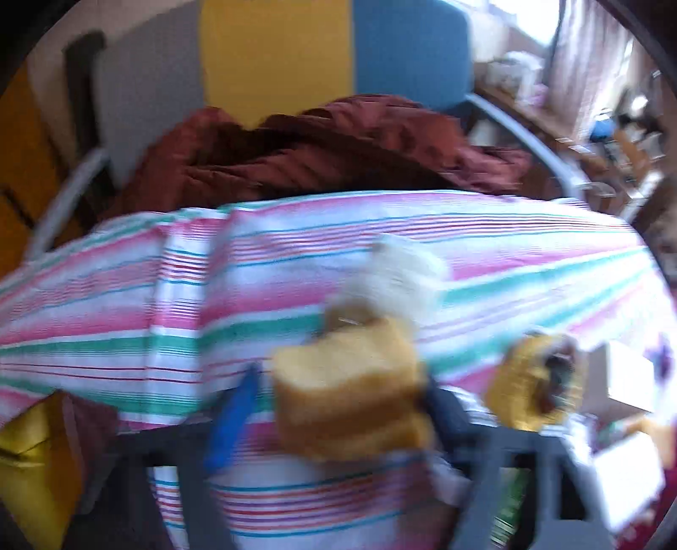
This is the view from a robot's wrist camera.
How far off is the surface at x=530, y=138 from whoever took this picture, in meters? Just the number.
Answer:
0.43
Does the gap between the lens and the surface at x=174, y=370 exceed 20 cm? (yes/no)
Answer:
no
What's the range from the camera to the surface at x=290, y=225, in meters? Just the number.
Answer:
0.21
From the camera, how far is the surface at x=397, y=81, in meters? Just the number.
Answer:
0.50
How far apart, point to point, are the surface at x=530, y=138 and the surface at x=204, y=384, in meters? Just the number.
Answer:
0.79
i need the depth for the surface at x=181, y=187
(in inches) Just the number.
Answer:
11
